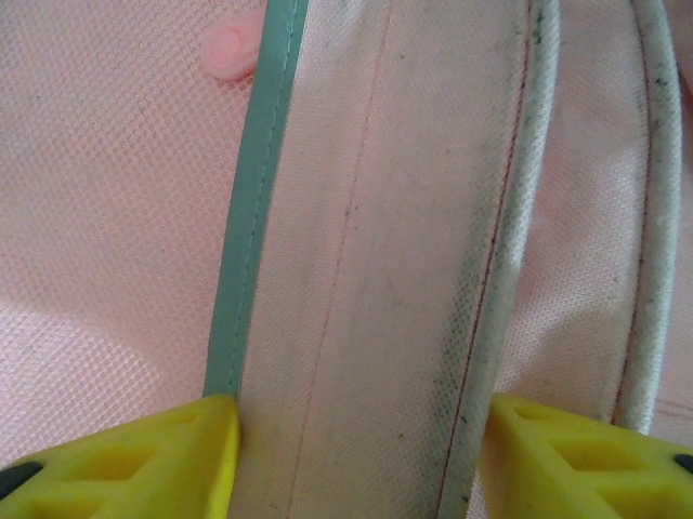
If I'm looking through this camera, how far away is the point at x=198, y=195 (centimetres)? Roughly 10.6 centimetres.
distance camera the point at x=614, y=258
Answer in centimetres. Its depth is about 8.9 centimetres.
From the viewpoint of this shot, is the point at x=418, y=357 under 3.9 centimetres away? no
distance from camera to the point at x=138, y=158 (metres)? 0.109 metres or so.
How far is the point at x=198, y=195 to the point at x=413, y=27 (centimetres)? Best guess: 6.3 centimetres.
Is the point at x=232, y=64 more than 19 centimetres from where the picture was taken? no
